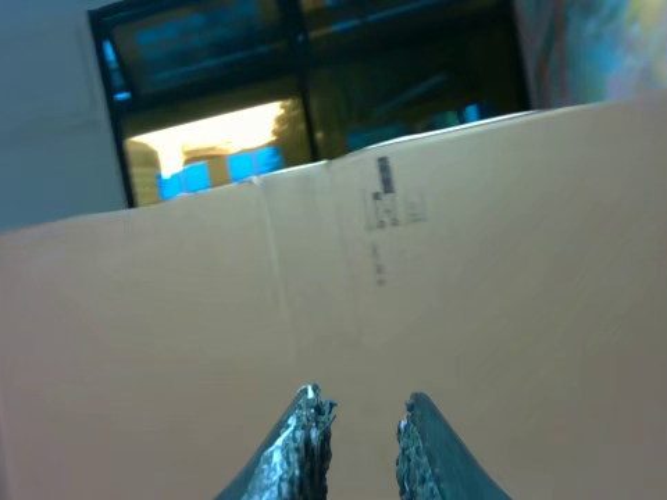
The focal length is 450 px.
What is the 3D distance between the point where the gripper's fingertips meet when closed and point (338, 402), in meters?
0.783

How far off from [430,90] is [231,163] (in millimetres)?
1387

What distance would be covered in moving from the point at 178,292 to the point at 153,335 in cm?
10.4

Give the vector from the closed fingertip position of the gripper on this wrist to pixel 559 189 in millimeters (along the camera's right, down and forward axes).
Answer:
(369, -135, 626)

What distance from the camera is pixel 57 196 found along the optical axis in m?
3.113

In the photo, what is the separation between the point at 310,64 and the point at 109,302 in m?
2.369

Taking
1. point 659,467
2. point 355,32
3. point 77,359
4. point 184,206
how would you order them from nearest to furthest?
1. point 659,467
2. point 184,206
3. point 77,359
4. point 355,32

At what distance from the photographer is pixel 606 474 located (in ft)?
2.354

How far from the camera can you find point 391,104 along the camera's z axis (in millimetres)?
2814

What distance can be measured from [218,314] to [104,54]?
3007 millimetres

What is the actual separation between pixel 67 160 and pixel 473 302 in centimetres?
313.2

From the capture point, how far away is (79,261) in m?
0.983

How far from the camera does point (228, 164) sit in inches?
122.16

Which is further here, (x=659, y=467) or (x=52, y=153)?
(x=52, y=153)

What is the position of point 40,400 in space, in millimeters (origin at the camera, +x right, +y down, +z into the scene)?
(-622, 322, 1016)

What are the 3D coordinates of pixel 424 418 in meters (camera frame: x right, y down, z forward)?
(0.016, 0.030, 0.080)

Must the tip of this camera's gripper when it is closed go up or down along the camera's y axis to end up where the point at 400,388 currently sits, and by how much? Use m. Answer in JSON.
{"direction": "down", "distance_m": 0.215}

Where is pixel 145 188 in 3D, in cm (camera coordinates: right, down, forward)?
(-129.0, -42.8, 322.5)

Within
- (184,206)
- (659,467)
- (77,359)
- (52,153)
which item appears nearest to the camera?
(659,467)

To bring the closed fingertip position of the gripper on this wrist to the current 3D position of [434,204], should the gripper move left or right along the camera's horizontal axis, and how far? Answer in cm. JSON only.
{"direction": "right", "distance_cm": 17.0}

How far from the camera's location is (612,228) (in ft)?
2.294

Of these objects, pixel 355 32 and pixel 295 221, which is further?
pixel 355 32

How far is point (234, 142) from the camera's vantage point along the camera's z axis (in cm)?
308.4

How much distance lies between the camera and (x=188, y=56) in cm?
309.8

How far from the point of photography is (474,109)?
2.681 metres

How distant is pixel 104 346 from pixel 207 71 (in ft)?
8.382

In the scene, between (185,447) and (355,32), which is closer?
(185,447)
